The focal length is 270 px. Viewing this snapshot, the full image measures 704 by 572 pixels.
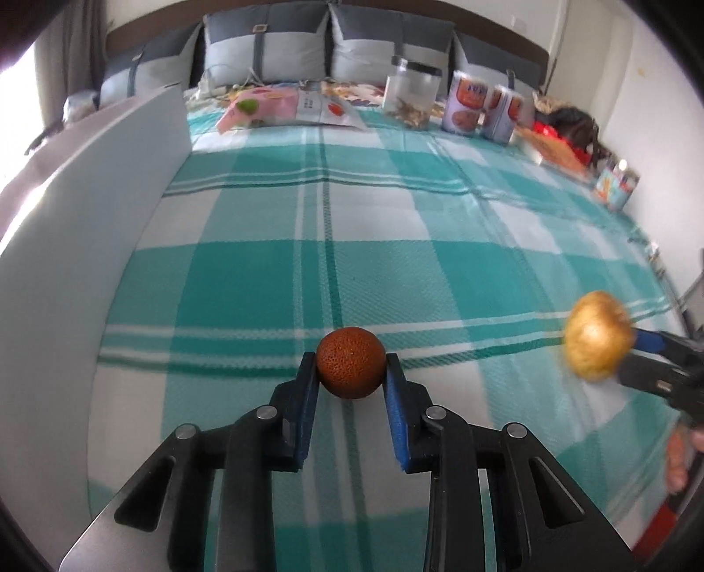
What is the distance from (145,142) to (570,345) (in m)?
0.38

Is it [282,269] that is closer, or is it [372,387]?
[372,387]

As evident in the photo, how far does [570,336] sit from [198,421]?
0.784ft

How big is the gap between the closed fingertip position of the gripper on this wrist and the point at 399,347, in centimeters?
3.4

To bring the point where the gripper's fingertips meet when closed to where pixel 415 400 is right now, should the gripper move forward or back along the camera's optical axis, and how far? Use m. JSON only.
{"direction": "back", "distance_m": 0.043}

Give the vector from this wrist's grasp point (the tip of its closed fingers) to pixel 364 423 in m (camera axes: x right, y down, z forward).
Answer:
(0.008, 0.030, -0.008)

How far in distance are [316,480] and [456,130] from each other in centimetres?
51.1

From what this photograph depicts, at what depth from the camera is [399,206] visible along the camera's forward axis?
8.98 inches

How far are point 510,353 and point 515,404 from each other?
0.03 m

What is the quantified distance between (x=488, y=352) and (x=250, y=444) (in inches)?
5.65

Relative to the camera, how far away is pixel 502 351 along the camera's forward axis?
0.495 ft

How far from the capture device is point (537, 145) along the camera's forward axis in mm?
414

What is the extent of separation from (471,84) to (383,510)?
526 mm

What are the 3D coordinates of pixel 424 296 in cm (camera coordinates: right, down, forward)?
(4.9, 0.4, 17.2)

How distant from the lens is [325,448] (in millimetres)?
113

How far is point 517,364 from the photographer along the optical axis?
0.477ft

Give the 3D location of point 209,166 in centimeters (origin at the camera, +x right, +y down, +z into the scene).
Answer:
(-15.5, -13.8, 25.1)

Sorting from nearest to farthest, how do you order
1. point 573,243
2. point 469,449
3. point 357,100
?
1. point 469,449
2. point 573,243
3. point 357,100

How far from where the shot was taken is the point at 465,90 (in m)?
0.33

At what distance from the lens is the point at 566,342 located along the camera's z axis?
0.498 ft

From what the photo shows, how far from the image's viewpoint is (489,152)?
372mm

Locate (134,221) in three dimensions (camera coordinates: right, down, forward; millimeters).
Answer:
(-178, -57, 169)

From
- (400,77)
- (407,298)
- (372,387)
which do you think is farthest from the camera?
(400,77)

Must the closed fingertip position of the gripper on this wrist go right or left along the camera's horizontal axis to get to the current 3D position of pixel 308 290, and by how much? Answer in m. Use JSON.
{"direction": "left", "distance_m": 0.024}

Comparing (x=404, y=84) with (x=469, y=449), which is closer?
(x=469, y=449)

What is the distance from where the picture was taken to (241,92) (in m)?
0.32
